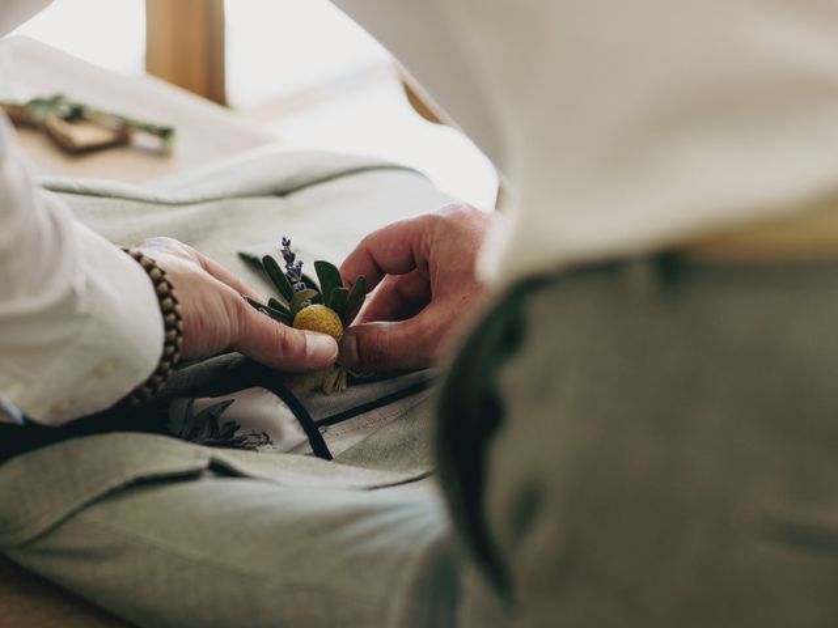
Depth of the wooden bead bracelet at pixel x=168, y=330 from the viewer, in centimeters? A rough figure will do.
77 cm
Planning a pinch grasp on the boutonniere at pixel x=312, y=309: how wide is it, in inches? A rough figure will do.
2 in
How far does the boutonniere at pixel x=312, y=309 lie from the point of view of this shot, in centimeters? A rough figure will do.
87 cm
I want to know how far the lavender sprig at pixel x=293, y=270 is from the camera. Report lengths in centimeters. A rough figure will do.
92 cm
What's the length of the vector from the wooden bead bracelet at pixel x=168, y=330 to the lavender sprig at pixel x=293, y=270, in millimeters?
163 mm
